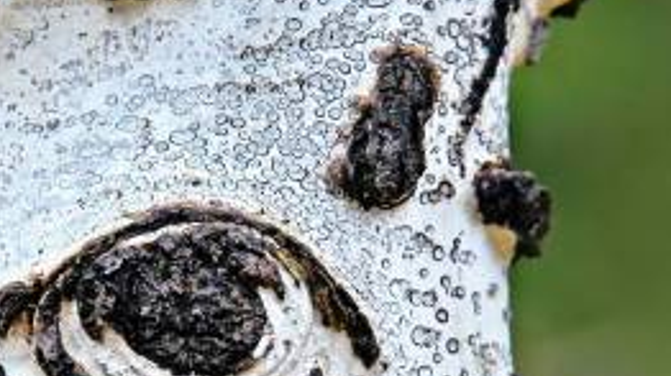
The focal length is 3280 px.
[INFO] the eye-shaped knot at column 193, row 328 z-depth: 78cm
